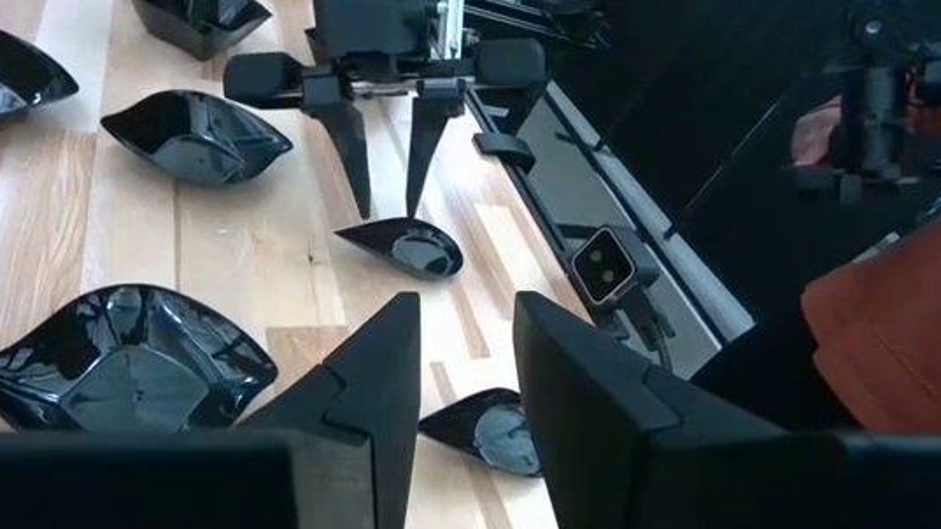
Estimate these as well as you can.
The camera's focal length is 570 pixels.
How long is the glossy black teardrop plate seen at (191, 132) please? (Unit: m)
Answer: 0.091 meters end to end.
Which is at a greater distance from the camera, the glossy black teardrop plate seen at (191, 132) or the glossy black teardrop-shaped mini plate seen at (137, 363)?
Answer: The glossy black teardrop plate, I'd say.
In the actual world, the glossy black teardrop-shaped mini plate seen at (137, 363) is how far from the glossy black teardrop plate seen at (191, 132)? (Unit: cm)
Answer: Estimated: 15.9 centimeters.
